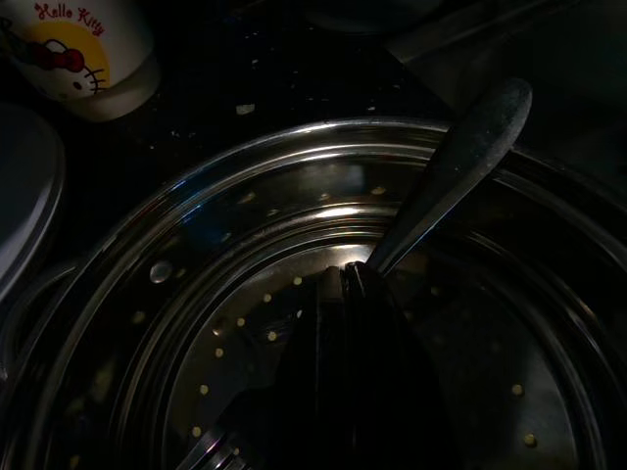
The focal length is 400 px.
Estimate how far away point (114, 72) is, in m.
0.25
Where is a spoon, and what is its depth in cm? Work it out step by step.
Position in the image: (453, 171)
Opposite edges: (431, 158), (468, 193)
Size in the image = √((468 - 431)² + (193 - 158)²) = 51 px
Actual size ≈ 1.4 cm
Distance from the camera = focal length × actual size / size in the image = 400 × 1.4 / 51 = 11.0 cm
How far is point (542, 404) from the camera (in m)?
0.13
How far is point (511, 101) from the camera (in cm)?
10.5
